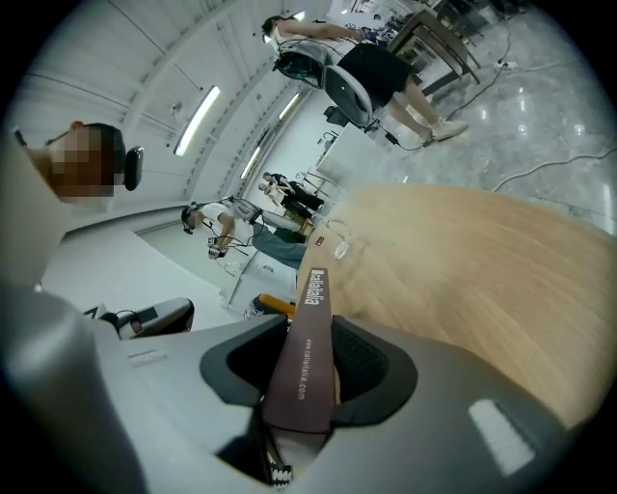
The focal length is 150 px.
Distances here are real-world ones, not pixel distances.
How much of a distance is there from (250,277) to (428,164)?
1.683m

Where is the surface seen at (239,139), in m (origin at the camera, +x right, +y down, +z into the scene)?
(-1.900, -2.736, 3.199)

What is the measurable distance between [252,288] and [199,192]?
316.3 centimetres

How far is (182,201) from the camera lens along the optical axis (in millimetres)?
2314

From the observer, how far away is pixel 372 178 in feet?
5.041

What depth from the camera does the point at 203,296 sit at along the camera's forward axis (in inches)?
48.92

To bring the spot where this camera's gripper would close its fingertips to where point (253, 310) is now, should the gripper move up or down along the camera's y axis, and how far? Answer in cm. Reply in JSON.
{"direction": "down", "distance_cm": 36.5}

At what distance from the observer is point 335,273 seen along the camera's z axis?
365 mm

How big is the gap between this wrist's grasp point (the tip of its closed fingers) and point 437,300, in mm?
146

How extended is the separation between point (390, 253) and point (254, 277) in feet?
4.221

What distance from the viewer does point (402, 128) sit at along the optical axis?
53.70 inches

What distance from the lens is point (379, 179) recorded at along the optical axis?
1.371 meters

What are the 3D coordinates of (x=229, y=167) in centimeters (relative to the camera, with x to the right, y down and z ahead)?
(-234.6, -216.8, 365.5)

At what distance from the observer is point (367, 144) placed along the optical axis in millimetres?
2140

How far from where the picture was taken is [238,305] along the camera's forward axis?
4.287ft

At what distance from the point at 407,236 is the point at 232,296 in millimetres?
1505

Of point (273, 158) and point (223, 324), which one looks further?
point (273, 158)

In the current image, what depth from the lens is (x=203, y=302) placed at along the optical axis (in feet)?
3.897

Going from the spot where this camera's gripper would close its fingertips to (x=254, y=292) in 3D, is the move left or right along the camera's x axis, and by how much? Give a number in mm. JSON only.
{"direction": "left", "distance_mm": 523}

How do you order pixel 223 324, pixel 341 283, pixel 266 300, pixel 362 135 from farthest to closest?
pixel 362 135, pixel 223 324, pixel 266 300, pixel 341 283

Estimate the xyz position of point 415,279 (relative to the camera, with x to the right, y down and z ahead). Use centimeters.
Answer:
(13.6, 4.8, 16.5)

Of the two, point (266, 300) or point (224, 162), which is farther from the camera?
point (224, 162)

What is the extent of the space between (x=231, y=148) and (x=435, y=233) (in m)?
4.439

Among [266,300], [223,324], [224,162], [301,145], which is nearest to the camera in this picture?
[266,300]

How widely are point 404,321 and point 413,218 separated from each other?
6.40 inches

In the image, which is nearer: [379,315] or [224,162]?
[379,315]

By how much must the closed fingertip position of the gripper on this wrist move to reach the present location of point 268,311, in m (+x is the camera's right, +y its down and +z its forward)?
(-0.251, 0.364, 0.715)
